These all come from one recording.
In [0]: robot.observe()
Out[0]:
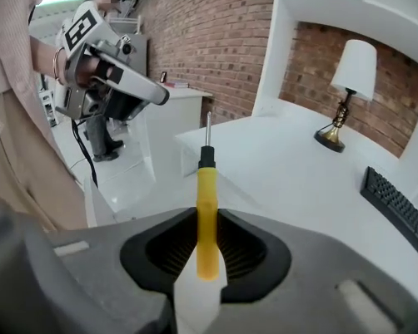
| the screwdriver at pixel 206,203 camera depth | 11 cm |
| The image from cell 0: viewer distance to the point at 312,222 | 15 cm |
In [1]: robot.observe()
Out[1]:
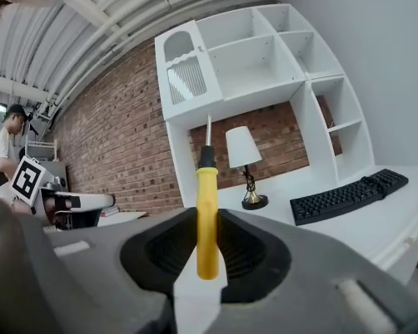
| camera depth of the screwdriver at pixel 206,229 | 11 cm |
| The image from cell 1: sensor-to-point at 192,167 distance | 78 cm |
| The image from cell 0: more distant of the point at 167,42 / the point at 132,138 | The point at 132,138 |
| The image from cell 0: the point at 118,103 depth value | 15 cm |
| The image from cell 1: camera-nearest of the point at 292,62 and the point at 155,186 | The point at 292,62 |
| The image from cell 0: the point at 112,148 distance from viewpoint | 138 cm |
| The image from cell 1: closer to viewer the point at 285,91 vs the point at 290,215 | The point at 290,215 |
